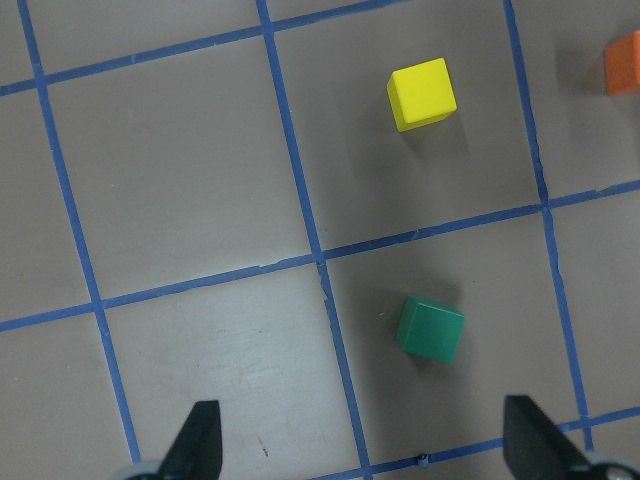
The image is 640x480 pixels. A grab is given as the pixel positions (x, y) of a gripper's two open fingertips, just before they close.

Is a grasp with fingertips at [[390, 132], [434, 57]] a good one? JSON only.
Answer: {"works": true}

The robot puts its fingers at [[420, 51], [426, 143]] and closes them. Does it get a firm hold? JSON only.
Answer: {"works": true}

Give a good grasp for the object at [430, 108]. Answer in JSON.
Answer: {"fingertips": [[413, 53], [425, 141]]}

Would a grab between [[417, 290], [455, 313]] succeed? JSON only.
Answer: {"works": false, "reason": "finger_hits_object"}

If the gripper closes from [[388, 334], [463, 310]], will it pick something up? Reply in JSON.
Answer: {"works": true}

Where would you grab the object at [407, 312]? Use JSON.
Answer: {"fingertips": [[418, 365], [434, 284]]}

